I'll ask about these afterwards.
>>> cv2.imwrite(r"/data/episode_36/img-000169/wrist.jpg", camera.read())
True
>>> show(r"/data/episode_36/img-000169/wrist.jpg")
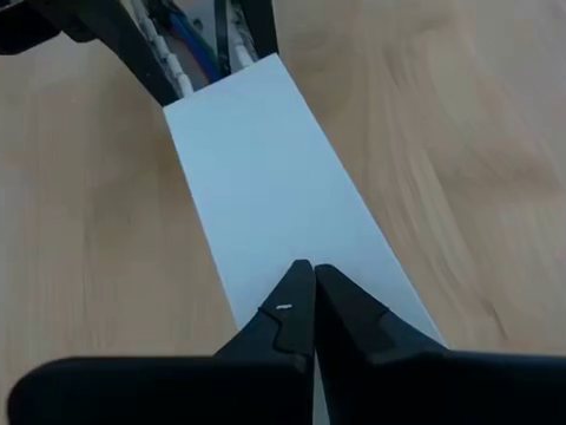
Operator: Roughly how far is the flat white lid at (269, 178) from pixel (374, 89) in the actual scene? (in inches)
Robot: 3.6 inches.
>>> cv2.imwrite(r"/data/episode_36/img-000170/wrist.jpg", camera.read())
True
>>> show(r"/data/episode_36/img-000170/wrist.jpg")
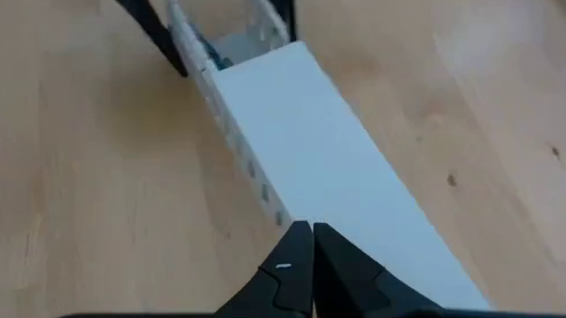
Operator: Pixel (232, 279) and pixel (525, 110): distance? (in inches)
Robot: 8.7 inches.
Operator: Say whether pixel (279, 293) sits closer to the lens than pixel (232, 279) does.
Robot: Yes.
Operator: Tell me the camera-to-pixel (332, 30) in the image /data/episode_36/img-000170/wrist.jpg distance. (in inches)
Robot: 11.1 inches.
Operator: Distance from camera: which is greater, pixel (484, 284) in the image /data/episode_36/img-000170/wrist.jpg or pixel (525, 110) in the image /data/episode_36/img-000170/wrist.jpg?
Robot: Pixel (525, 110) in the image /data/episode_36/img-000170/wrist.jpg.
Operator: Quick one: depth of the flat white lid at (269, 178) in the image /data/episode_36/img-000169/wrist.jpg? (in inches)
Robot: 4.6 inches.
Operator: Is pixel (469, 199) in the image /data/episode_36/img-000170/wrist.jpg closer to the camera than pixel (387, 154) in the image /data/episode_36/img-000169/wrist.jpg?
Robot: No.
